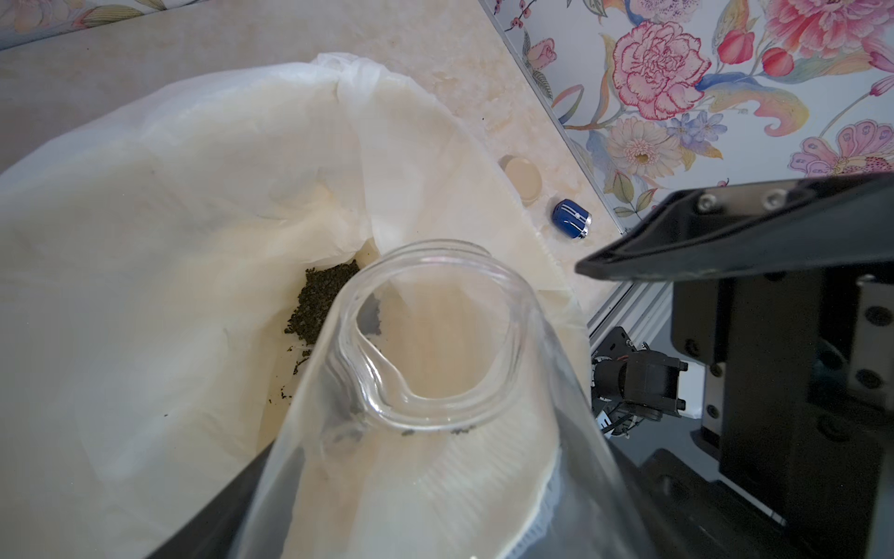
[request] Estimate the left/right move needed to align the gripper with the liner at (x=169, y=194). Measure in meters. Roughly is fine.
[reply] left: 0.14
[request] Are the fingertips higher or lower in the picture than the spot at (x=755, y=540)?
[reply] higher
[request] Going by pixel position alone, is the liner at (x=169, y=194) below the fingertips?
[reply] no
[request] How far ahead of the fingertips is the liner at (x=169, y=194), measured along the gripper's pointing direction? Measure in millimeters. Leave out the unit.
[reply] 95
